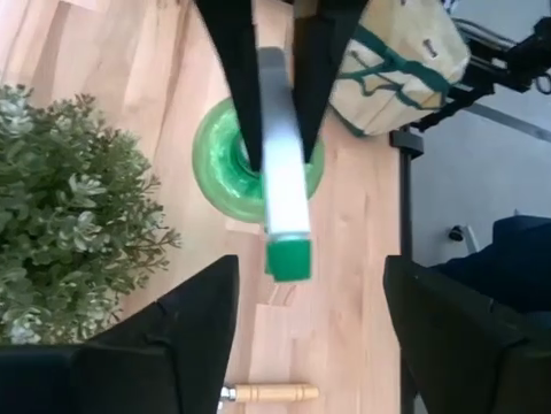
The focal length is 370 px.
Gripper needs to go left or right to reach the plant @ (x=41, y=237)? Left
Say the depth of the plant @ (x=41, y=237). I need it in mm. 194 mm
